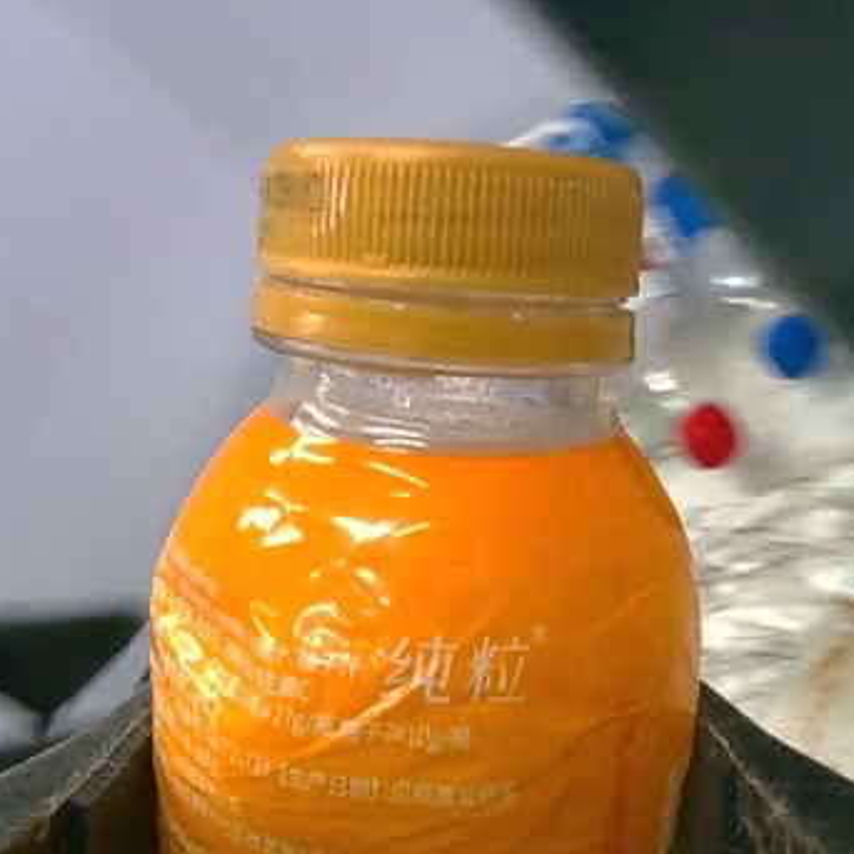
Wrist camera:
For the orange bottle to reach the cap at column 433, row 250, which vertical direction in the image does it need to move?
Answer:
up
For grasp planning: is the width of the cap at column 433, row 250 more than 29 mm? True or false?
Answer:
false
